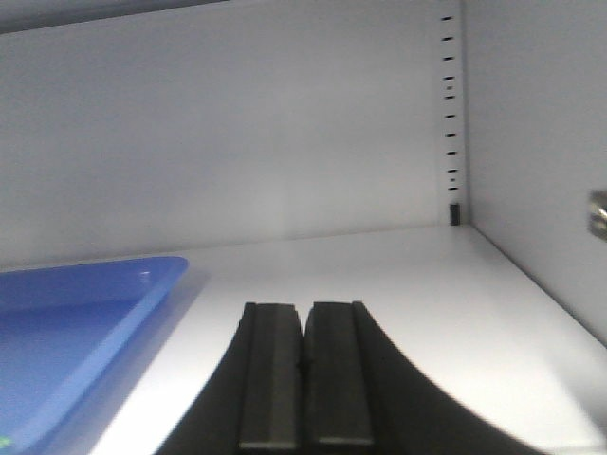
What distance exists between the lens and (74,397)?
0.223 m

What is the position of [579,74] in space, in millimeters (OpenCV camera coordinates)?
(159, -80, 273)

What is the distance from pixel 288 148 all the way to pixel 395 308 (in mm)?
254

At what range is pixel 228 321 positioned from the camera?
0.353 meters

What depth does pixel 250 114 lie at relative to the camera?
20.78 inches

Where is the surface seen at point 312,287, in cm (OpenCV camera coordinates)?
(0.7, 6.4, 40.0)

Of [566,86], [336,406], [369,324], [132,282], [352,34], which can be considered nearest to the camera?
[336,406]

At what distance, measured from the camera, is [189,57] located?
51.6cm

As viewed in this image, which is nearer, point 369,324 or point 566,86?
point 369,324

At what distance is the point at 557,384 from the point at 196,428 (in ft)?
0.752

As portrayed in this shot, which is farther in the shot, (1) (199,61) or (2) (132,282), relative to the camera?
(1) (199,61)

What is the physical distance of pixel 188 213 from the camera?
56.4cm

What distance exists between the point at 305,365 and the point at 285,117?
0.456m

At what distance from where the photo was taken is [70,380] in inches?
9.28

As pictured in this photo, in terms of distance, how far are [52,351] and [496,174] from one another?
391 mm

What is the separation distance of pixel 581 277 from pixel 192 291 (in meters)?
0.303

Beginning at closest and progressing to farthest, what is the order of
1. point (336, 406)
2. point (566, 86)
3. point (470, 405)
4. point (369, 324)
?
point (336, 406), point (369, 324), point (470, 405), point (566, 86)

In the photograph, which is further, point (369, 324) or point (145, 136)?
point (145, 136)

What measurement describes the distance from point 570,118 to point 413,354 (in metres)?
0.172

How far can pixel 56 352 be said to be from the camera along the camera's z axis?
33.1cm

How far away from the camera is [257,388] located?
83 millimetres

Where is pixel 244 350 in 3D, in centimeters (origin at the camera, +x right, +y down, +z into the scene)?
(-1.2, 2.8, 9.5)

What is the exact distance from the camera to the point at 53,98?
1.770 ft
